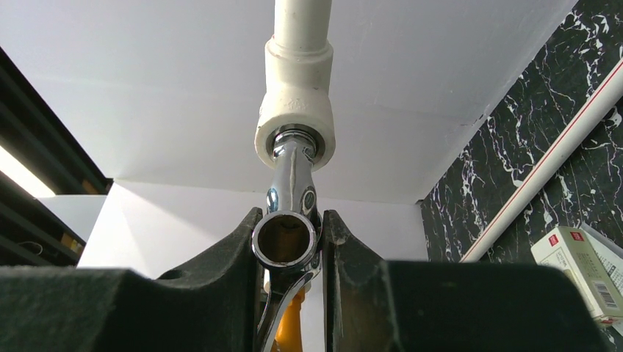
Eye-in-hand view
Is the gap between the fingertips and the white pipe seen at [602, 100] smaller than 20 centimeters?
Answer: No
